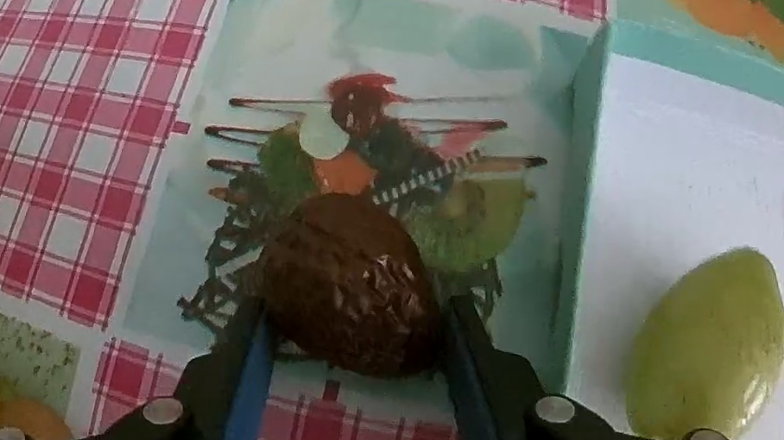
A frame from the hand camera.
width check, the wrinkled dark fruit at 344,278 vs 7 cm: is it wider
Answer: no
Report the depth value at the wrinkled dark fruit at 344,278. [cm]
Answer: 10.0 cm
